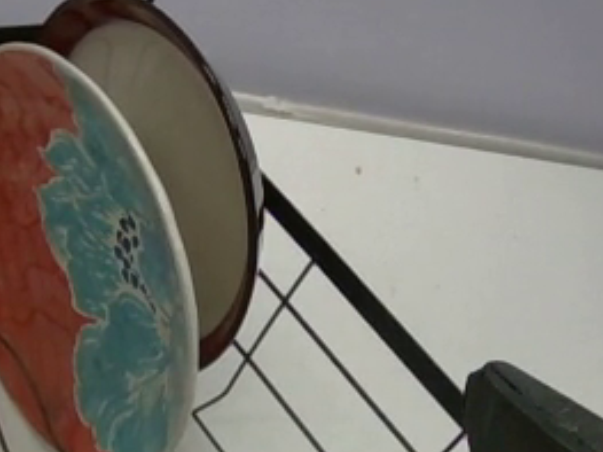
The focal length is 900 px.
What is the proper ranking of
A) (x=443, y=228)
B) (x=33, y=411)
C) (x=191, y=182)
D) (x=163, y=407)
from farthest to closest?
(x=443, y=228) → (x=33, y=411) → (x=191, y=182) → (x=163, y=407)

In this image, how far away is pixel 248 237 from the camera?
40.2 cm

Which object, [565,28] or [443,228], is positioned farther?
[565,28]

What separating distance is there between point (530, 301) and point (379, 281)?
0.458 feet

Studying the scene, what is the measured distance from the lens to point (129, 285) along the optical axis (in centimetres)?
39.1

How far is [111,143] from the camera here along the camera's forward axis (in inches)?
14.56

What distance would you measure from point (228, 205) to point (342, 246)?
0.985 ft

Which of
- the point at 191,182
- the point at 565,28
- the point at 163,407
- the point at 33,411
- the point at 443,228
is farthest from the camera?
the point at 565,28

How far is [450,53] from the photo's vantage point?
0.826m

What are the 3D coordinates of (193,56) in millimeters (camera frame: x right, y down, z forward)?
(-48, -74, 398)

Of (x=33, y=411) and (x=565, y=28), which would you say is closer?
(x=33, y=411)

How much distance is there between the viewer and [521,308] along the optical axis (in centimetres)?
72.7

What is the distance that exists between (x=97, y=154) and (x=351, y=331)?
0.295 m

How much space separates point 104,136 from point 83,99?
0.68 inches

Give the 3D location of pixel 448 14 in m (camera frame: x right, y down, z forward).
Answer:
(0.125, -0.181, 0.792)

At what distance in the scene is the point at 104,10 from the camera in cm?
43.4

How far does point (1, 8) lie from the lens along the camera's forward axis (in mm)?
684

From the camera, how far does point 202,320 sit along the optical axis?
1.417 feet

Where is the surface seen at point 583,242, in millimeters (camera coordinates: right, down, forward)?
(256, 16, 833)

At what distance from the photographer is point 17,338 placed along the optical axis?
1.551ft

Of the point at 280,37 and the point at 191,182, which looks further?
the point at 280,37

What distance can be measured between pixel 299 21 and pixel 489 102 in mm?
226

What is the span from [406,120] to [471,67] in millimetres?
76
